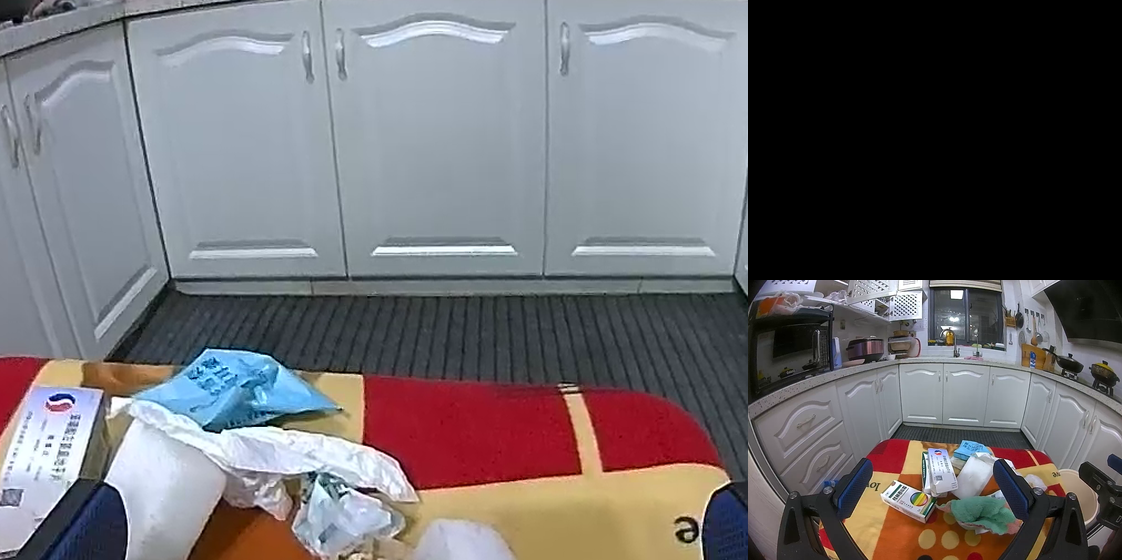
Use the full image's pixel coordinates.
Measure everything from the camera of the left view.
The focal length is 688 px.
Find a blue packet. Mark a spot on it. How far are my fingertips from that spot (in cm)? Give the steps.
Where the fingertips would meet: pixel (410, 484), depth ≈ 12.9 cm
Blue packet: pixel (233, 389), depth ≈ 36.5 cm
Forward = object depth - fingertip depth = 36.5 - 12.9 = 23.6 cm
Right of the fingertips ≈ -9.4 cm
Down from the fingertips ≈ 1.5 cm
Distance = √(forward² + right² + down²) = √(23.6² + (-9.4)² + 1.5²) = 25.4 cm
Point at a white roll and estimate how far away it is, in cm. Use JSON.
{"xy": [166, 506], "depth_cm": 27.7}
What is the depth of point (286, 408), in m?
0.388
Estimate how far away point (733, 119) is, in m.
1.321
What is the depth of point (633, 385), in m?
1.260
